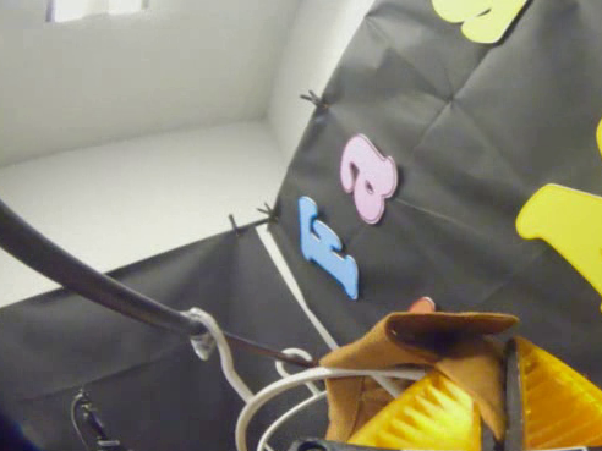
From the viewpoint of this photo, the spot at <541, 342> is 62.8 centimeters away.
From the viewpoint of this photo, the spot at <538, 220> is 58.3 centimeters away.
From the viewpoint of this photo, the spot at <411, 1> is 79.9 centimeters away.
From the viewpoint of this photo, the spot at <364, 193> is 103.1 centimeters away.
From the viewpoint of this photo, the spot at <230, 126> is 261.9 centimeters away.
